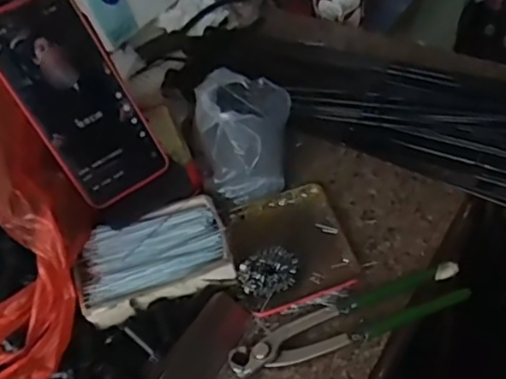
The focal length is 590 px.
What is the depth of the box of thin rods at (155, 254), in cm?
50.3
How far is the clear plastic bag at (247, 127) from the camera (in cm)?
56.2
